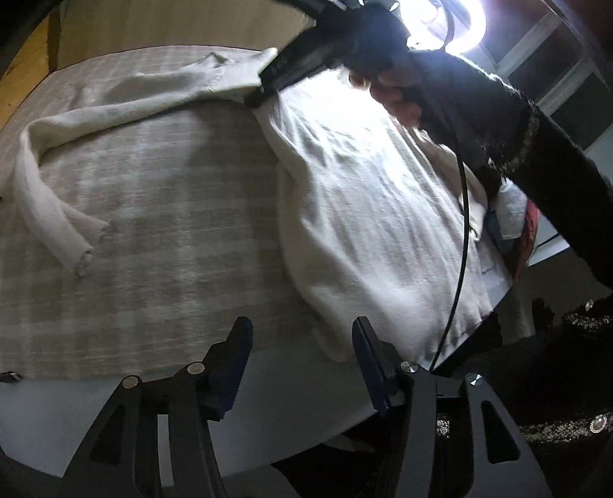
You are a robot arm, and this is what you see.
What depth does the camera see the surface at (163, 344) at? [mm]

112 millimetres.

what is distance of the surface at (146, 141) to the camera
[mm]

164 millimetres.

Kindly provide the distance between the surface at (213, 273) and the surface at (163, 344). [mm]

56 millimetres.

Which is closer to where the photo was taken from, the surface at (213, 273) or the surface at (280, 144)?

The surface at (213, 273).

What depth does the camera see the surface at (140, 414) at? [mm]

47 millimetres.

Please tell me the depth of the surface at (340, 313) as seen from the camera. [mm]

157 millimetres.

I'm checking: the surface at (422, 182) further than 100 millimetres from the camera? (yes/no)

Yes.

